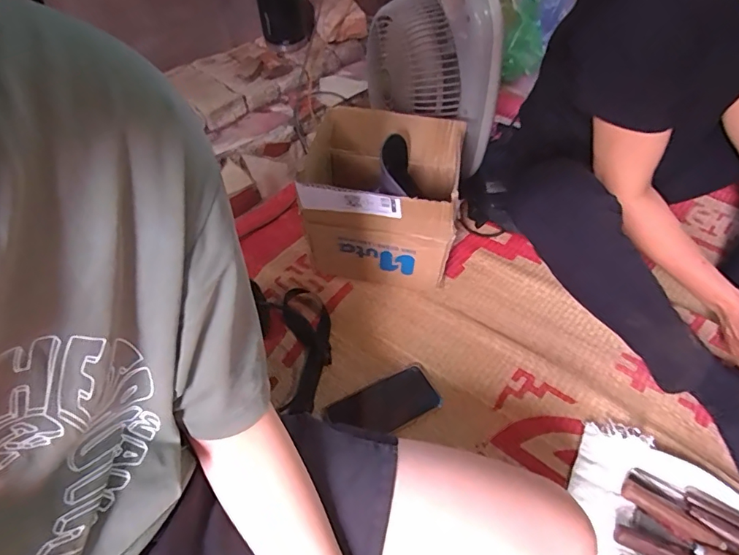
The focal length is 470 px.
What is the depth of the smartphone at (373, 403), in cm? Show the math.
Opposite edges: (324, 418), (422, 370)
Physical span across the line of sight ~ 16.1 cm
Span in the image = sqrt((422 - 324)**2 + (418 - 370)**2) = 109 px
Depth = focal length * physical span / span in the image = 470 * 16.1 / 109 = 69.4 cm
